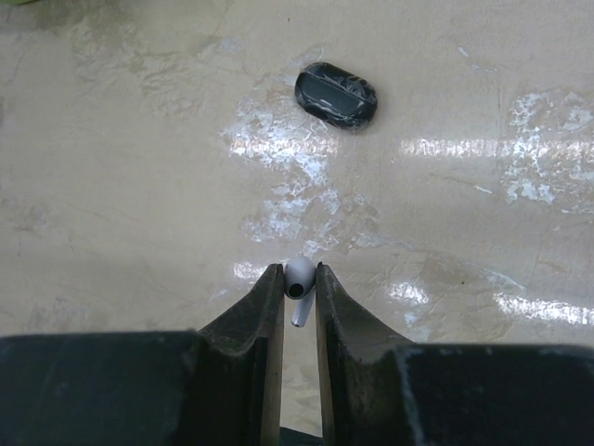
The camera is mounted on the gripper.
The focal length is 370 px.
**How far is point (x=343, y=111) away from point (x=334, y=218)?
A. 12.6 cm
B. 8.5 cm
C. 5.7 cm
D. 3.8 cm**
B

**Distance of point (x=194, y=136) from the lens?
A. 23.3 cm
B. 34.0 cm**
B

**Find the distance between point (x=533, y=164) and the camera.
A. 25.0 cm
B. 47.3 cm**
A

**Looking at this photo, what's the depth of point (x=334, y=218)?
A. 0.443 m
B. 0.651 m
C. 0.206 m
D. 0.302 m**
D

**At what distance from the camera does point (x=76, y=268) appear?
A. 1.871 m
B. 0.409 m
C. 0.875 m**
B

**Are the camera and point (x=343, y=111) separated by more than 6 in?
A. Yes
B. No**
A

